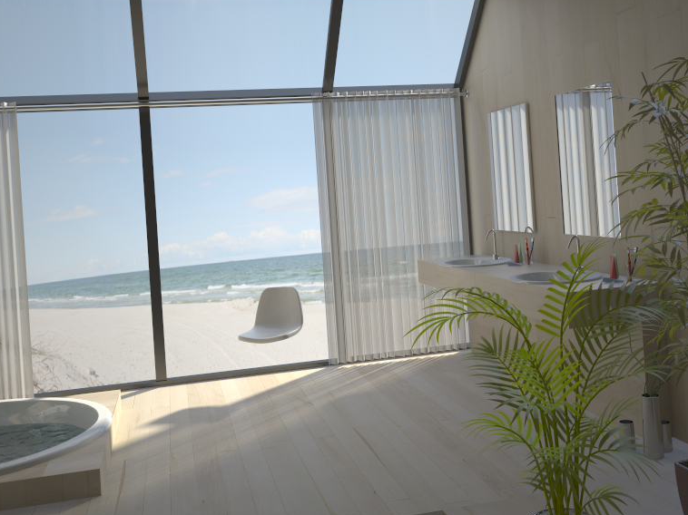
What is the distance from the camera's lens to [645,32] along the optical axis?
153 inches

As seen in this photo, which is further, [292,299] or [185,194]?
[185,194]

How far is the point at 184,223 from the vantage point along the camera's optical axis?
52.8 feet

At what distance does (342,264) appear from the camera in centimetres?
621

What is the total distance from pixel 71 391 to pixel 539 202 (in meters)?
3.56

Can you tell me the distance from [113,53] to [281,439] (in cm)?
1277

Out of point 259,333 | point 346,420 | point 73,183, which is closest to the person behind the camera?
point 346,420

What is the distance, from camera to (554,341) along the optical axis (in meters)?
4.93

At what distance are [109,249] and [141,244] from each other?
594 millimetres

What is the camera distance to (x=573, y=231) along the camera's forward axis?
15.9 ft

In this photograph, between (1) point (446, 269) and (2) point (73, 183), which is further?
(2) point (73, 183)

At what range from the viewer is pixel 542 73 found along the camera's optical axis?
5.01m

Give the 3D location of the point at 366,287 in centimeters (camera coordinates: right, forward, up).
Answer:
(17, 621, -23)

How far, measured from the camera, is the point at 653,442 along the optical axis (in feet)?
12.2

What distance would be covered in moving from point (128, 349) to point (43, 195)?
3358 millimetres

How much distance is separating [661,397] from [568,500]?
1602mm

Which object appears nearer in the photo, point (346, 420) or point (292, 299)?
point (346, 420)

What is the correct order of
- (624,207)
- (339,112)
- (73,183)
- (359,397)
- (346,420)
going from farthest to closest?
(73,183) → (339,112) → (359,397) → (346,420) → (624,207)

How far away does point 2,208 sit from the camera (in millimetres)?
5641

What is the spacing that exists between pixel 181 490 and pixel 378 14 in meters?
13.7

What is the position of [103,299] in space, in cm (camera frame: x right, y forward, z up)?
(-461, 1577, -79)

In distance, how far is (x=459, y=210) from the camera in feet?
20.9

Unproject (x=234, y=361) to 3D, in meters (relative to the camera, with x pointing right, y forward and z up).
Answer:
(-2.18, 16.46, -2.06)
